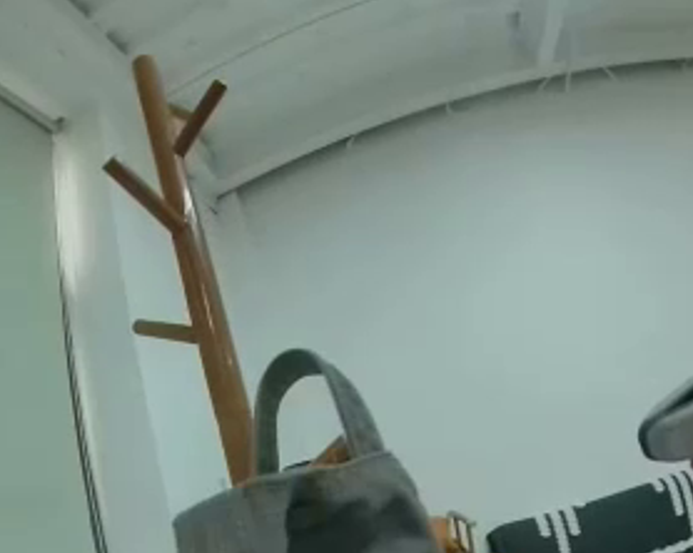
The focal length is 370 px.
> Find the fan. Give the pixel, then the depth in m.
I can't see the fan here.
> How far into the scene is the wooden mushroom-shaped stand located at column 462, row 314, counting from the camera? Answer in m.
This photo doesn't show any wooden mushroom-shaped stand.
> Is a coat stand visible?
Yep
